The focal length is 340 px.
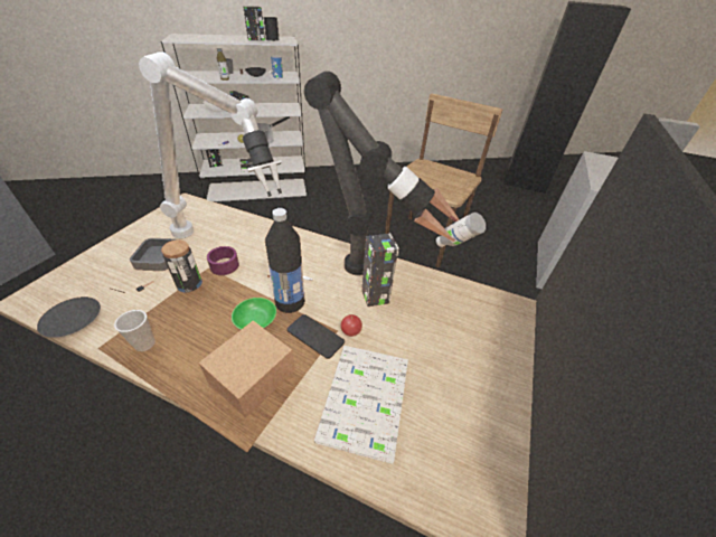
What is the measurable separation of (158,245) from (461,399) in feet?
3.50

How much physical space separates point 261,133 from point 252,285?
45.4 cm

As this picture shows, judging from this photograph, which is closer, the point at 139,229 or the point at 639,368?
the point at 639,368

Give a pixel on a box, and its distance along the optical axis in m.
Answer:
[248,367], 0.743 m

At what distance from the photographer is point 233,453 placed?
1277 mm

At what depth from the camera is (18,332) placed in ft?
5.33

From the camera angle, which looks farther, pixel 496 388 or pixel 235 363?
pixel 496 388

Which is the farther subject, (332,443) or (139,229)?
(139,229)

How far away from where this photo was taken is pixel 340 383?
0.81 metres

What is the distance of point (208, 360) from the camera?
75.1 centimetres

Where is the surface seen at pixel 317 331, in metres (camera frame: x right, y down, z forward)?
(-0.111, 0.171, 0.922)

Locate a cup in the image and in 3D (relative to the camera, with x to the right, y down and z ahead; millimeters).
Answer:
(139, 335), at (-523, 159, 815)

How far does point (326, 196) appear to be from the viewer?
270.9 cm

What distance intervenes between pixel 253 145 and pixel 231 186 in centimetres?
191.4

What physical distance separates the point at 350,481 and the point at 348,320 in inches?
14.31

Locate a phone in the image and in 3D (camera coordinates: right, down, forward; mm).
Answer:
[316,336], at (-112, 181, 911)

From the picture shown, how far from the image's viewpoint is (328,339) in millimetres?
905

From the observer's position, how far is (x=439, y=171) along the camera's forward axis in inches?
82.71

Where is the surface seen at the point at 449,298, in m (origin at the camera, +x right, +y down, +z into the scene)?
(0.282, 0.092, 1.054)

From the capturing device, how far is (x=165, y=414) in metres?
1.37
